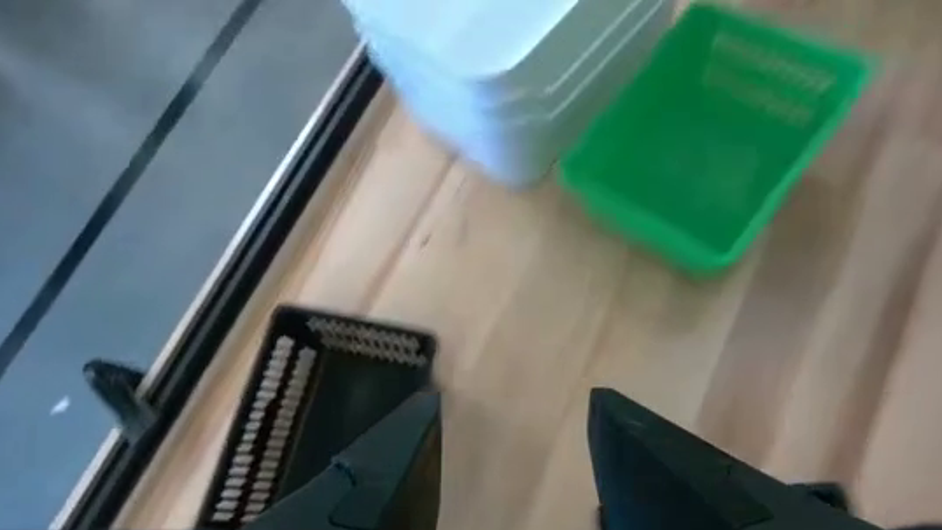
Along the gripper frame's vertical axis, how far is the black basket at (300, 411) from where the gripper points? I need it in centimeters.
Down 13.3 centimeters.

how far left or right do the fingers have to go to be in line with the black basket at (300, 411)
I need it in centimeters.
Left 12.6 centimeters.

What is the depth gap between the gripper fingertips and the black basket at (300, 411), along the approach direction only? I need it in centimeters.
Approximately 24.0 centimeters.

